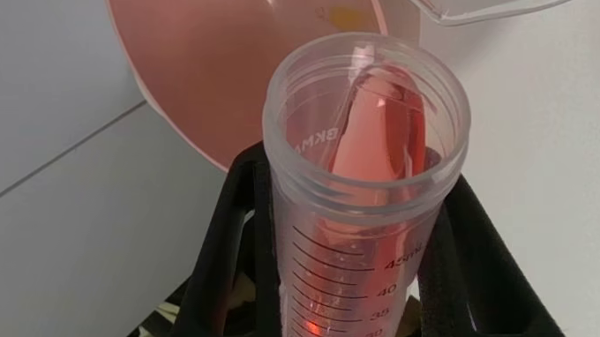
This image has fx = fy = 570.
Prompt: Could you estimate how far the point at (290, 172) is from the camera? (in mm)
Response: 96

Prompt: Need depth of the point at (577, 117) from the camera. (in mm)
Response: 248

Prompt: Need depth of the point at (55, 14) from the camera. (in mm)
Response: 336

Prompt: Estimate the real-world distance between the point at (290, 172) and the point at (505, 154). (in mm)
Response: 212

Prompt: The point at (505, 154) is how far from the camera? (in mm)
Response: 282

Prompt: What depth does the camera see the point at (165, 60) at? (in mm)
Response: 291

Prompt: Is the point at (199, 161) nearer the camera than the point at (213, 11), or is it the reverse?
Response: point at (213, 11)

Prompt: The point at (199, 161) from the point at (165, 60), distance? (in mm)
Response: 339

